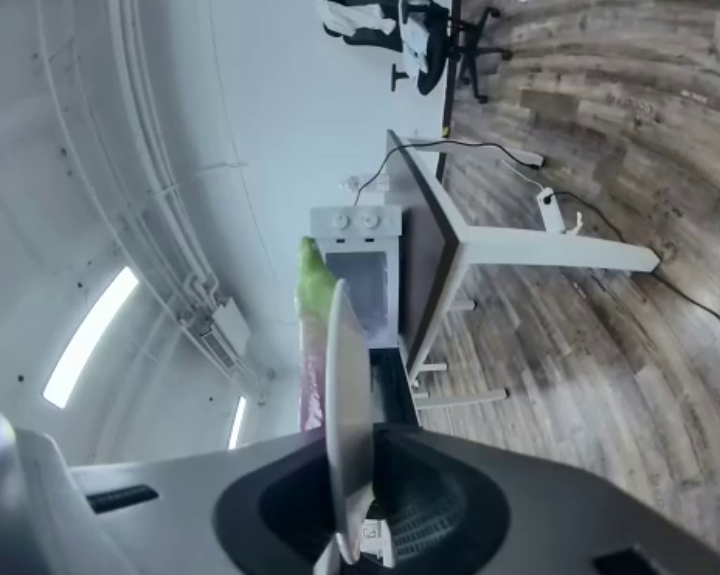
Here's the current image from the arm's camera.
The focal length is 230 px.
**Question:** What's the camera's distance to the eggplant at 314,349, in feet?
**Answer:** 0.4 feet

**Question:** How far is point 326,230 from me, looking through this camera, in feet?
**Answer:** 2.0 feet

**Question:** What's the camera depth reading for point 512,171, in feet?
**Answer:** 3.8 feet

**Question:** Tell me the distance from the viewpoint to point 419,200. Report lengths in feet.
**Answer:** 1.5 feet

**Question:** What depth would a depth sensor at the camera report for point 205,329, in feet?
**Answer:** 9.2 feet

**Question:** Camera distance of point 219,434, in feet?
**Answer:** 10.6 feet

